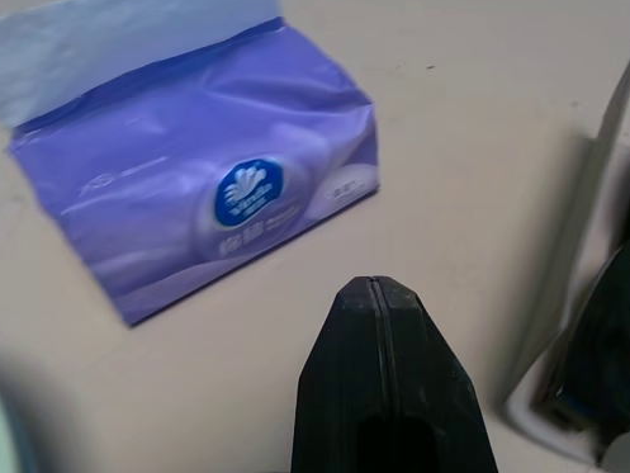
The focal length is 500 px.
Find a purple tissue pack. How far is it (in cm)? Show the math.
Position in the image: (211, 188)
Edge pixels: (28, 180), (297, 31)
Apparent span = sqrt((297 - 28)^2 + (180 - 31)^2) = 308 px
Real span: about 10.8 cm
Distance = focal length * real span / apparent span = 500 * 10.8 / 308 = 17.5 cm
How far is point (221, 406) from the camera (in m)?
0.157
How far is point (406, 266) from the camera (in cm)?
18.6
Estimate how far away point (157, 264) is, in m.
0.165
